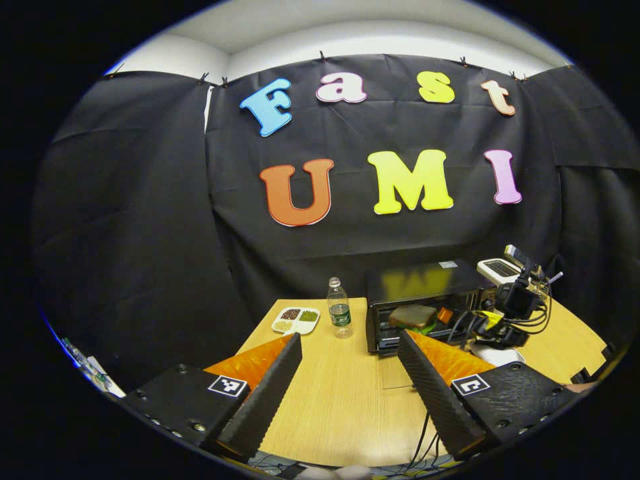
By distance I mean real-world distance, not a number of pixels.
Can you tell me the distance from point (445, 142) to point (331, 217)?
23.63 inches

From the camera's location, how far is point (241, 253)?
35.41 inches

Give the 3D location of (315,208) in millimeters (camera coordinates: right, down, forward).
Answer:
(-21, -139, 816)

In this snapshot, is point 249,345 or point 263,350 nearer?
point 263,350

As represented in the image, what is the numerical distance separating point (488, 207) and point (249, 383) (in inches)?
37.30

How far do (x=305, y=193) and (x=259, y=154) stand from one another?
0.949 feet

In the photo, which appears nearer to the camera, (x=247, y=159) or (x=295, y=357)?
(x=295, y=357)

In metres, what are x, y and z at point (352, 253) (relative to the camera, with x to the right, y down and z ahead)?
(0.123, 0.056, 0.805)

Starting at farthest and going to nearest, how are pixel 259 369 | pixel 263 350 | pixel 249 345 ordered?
pixel 249 345 → pixel 263 350 → pixel 259 369

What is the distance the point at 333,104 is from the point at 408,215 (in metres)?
0.615

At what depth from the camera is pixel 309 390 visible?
0.367 metres

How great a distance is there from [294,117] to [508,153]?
3.138 ft

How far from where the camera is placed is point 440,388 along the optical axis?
0.059 m

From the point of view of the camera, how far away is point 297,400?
33.9 cm

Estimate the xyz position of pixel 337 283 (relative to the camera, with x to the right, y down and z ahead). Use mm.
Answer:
(42, 127, 533)

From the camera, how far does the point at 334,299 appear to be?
0.535m

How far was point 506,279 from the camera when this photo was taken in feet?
1.313

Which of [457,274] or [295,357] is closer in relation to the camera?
[295,357]

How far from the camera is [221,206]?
833mm

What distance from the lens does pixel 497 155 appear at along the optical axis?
1.986 feet

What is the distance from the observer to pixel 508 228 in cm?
65.2

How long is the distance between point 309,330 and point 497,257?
2.734 feet

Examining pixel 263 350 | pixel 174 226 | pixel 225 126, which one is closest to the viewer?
pixel 263 350
